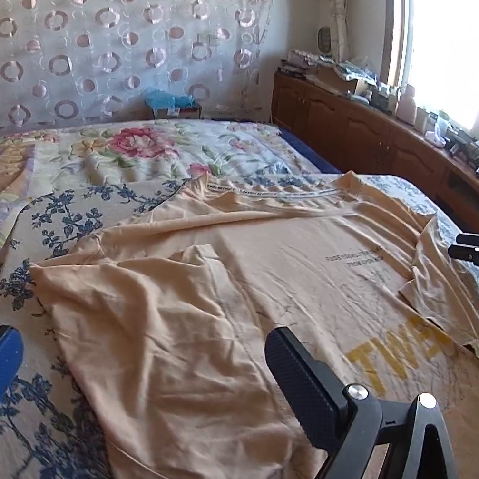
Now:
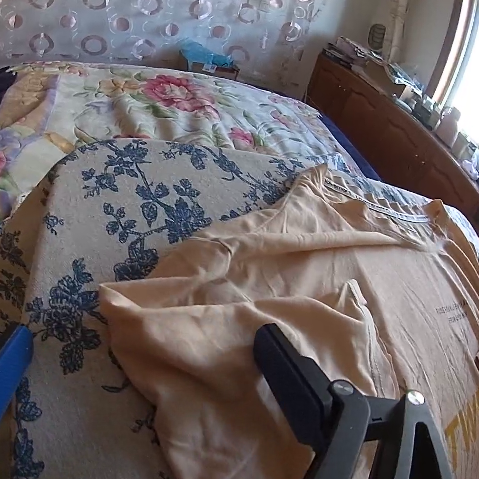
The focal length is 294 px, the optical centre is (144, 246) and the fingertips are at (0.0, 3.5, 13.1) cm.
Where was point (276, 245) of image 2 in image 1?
[132, 230]
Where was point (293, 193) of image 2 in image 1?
[168, 200]
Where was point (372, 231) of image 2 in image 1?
[243, 211]
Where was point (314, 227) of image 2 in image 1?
[180, 217]
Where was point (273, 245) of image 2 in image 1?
[130, 230]
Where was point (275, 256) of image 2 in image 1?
[138, 238]
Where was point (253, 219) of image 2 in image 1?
[126, 221]
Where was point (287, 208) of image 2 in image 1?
[155, 210]
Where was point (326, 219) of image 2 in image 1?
[195, 210]
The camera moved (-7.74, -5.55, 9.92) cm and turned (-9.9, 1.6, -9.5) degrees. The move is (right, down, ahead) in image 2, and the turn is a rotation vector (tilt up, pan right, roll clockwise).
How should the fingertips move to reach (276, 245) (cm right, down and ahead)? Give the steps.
Match in image 1: (132, 230)
Lens distortion: large, but it has little effect on this depth
With the camera's turn undone = (132, 230) rotated by (9.9, -1.6, 9.5) degrees = (131, 176)
Parallax in x = 131 - 276 = -145 px
Pixels from centre = 131 - 144 = -13 px
Depth = (focal length · move right - pixels from centre · move ahead) / parallax = (294 · (-7.74) - (-13) · 9.92) / (-145) = (-2275.56 - (-128.96)) / (-145) = -2146.6 / (-145) = 14.8 cm
Right of the camera ≈ 7.1 cm
Down from the camera ≈ 0.0 cm
From the fingertips = (right, down, depth) - fingertips = (7.1, 0.0, 14.8) - (0.0, 3.5, 13.1) = (7.1, -3.5, 1.7) cm
Would closing now pinch that exact spot? no
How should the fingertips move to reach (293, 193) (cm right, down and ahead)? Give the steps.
Match in image 1: (168, 200)
Lens distortion: too large to triangulate
Estimated depth ≈ 18.7 cm
Right of the camera ≈ 10.6 cm
Down from the camera ≈ -3.7 cm
From the fingertips = (right, down, depth) - fingertips = (10.6, -3.7, 18.7) - (0.0, 3.5, 13.1) = (10.6, -7.2, 5.6) cm
Would closing now pinch that exact spot? no
